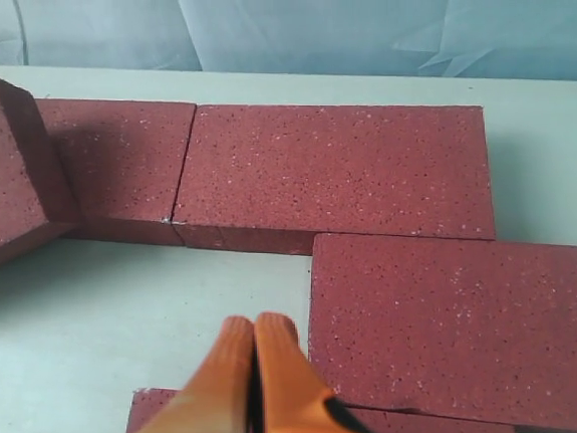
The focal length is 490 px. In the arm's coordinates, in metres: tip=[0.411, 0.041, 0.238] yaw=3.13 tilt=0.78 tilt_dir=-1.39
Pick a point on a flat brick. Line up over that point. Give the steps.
Flat brick: pixel (441, 326)
Going straight down, the gripper lands at: (312, 403)
Gap right in the picture ≈ 0.084 m
Gap up in the picture ≈ 0.048 m
Picture right, in the arm's axes = (cos(yaw), sin(yaw)) = (cos(3.13), sin(3.13)) = (-1.000, 0.012)
Picture up, in the arm's axes = (-sin(yaw), cos(yaw)) = (-0.012, -1.000)
Move = gap right · picture right + gap up · picture up = 0.084 · (-1.000, 0.012) + 0.048 · (-0.012, -1.000) = (-0.085, -0.047) m
Target = tip + move = (0.411, 0.041) + (-0.085, -0.047) = (0.326, -0.006) m
Distance to move = √((-0.085)² + (-0.047)²) = 0.097 m
Lined up before the move (within 0.02 m)? 0.097 ≥ 0.02, so no
